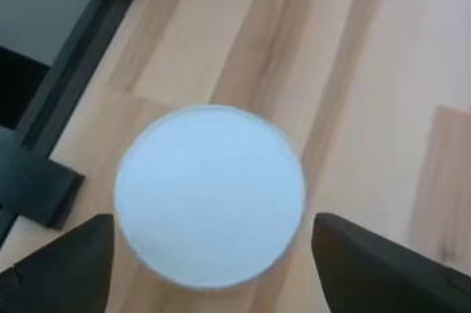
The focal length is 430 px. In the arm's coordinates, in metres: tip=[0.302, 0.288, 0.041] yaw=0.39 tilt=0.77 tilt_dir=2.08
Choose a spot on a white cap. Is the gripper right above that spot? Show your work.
White cap: pixel (208, 195)
Where the gripper would land: (214, 229)
Gap right in the image ≈ 0.000 m
Gap up in the image ≈ 0.008 m
Image right, in the arm's axes = (cos(yaw), sin(yaw)) = (cos(0.39), sin(0.39)) = (0.925, 0.380)
Image up, in the arm's axes = (-sin(yaw), cos(yaw)) = (-0.380, 0.925)
Move = gap right × image right + gap up × image up = 0.000 × (0.925, 0.380) + 0.008 × (-0.380, 0.925) = (-0.003, 0.007) m
Target = tip + move = (0.302, 0.288) + (-0.003, 0.007) = (0.299, 0.295) m
Distance to move = √((-0.003)² + 0.007²) = 0.008 m
Lined up (within 0.02 m)? 0.008 < 0.02, so yes
